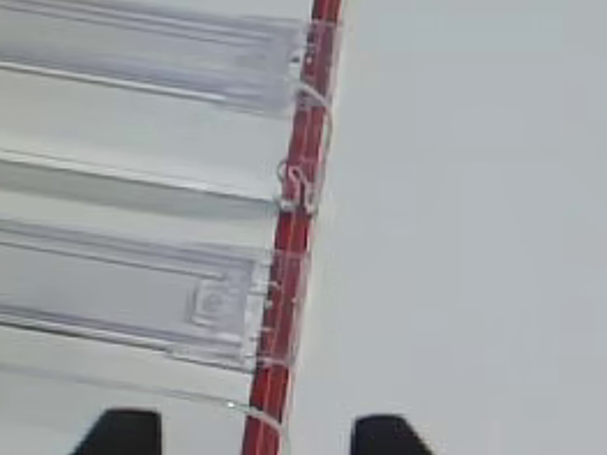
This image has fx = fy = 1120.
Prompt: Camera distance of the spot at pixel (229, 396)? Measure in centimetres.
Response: ~31.7cm

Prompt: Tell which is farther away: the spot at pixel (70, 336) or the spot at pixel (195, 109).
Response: the spot at pixel (195, 109)

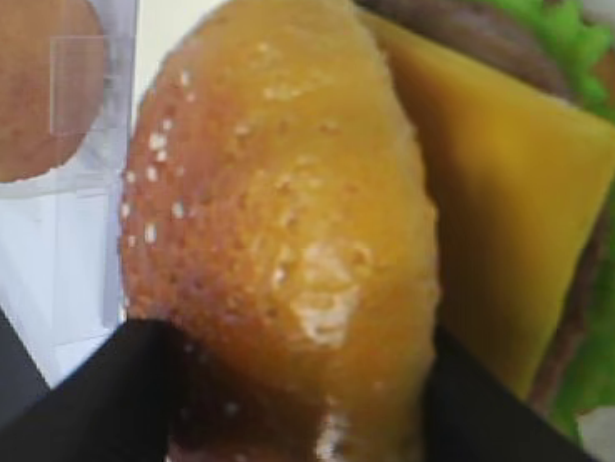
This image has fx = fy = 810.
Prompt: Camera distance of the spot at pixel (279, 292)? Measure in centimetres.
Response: ~9.5cm

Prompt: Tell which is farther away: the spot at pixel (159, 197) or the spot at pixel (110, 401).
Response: the spot at pixel (159, 197)

